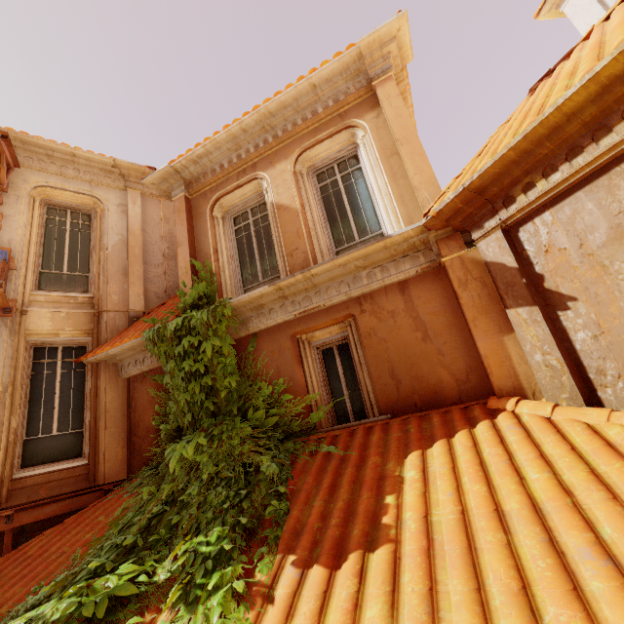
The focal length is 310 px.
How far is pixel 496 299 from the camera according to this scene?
167 inches

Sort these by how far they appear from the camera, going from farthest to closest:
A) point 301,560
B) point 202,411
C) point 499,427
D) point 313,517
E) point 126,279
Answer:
point 126,279 > point 202,411 > point 499,427 > point 313,517 > point 301,560

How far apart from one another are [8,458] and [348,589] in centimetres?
699

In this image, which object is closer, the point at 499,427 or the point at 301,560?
the point at 301,560

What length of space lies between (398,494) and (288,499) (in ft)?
4.44

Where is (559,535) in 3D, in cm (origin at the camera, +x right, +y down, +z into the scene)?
(173, 156, 218)

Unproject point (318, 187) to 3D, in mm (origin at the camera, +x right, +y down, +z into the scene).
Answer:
(135, -2655, 6664)

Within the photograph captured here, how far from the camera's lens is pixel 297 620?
225cm

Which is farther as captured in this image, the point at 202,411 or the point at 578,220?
the point at 202,411

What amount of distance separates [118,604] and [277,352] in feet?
12.1

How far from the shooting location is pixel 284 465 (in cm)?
438

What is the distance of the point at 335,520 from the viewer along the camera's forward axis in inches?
121

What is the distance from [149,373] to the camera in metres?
7.07

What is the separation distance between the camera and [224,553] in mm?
3064

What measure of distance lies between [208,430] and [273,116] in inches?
252

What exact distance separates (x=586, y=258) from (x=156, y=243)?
9546 mm

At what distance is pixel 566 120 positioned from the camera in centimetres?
312

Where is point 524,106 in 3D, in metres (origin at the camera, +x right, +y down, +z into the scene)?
(3.36, -3.25, 4.94)

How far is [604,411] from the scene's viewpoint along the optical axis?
3.08 metres

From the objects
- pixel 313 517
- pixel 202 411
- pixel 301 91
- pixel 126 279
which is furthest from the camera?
pixel 126 279

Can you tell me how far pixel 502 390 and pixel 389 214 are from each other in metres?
3.40

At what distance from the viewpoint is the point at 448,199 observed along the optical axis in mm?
4078
